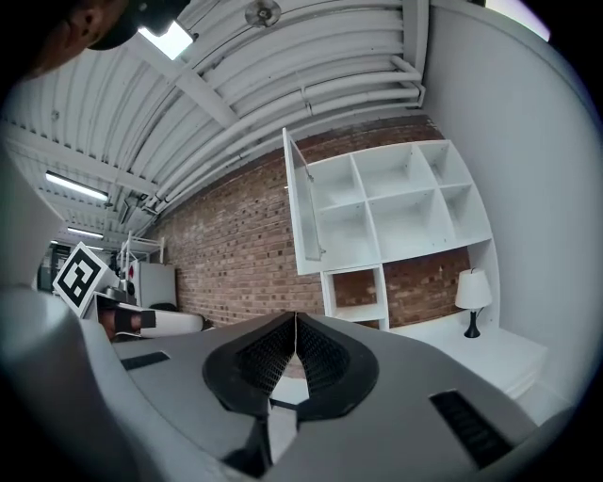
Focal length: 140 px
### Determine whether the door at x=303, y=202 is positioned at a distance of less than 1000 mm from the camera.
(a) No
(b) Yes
(b)

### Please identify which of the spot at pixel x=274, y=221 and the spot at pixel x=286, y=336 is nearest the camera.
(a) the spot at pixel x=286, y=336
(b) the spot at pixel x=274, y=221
(a)

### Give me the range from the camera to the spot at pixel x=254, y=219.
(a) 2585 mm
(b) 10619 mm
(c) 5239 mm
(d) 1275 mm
(d)

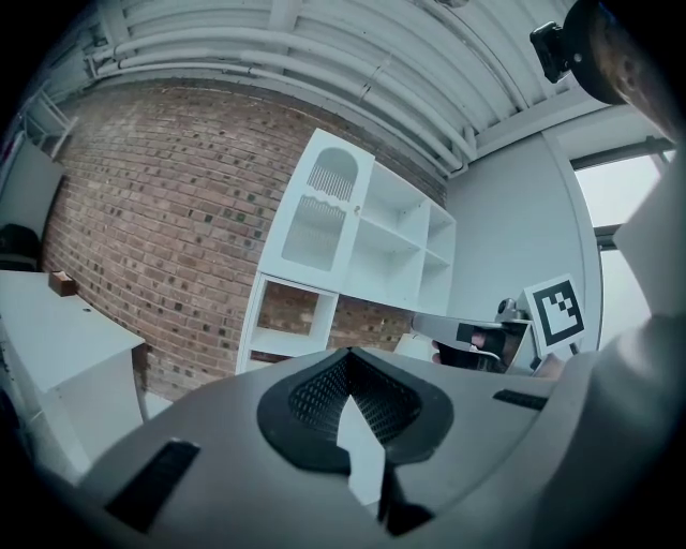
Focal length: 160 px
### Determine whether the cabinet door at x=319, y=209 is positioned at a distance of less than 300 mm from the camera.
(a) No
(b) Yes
(a)

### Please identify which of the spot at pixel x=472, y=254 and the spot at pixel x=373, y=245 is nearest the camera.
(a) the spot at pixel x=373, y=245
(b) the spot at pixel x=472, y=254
(a)

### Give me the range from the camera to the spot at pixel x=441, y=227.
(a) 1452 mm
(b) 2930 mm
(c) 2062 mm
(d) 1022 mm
(d)

